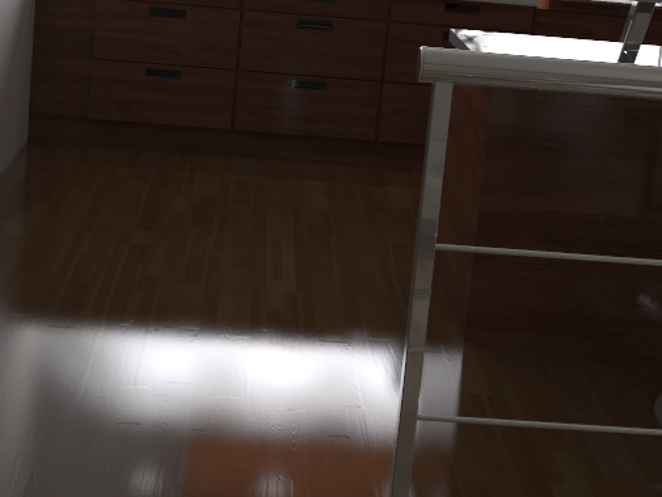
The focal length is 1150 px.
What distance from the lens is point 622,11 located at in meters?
4.85

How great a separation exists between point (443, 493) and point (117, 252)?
1.54m

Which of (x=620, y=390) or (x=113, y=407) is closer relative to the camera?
(x=113, y=407)

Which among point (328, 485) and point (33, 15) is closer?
point (328, 485)

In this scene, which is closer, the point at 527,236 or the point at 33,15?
the point at 527,236

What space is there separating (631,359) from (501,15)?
187 centimetres

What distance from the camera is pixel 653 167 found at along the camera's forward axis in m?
3.25

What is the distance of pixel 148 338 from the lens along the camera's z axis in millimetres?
3216

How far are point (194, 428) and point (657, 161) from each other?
1.45 m

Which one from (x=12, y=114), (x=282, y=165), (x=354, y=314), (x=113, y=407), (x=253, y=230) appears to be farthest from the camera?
(x=282, y=165)

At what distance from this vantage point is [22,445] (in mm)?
2663

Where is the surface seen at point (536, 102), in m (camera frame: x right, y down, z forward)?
(0.57, -0.40, 3.17)

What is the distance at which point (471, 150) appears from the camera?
3.40 metres

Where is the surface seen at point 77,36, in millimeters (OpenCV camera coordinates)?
(-1059, -871, 4719)

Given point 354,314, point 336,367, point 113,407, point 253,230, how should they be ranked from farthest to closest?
1. point 253,230
2. point 354,314
3. point 336,367
4. point 113,407

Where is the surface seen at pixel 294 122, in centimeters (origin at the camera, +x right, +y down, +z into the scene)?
(-16, -53, 488)

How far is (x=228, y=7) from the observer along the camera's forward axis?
469 cm

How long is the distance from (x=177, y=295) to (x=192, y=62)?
5.09 feet

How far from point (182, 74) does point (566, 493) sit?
267cm

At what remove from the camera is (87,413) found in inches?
111

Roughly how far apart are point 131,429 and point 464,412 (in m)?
0.82

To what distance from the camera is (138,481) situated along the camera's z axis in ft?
8.46

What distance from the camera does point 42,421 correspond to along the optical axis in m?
2.76
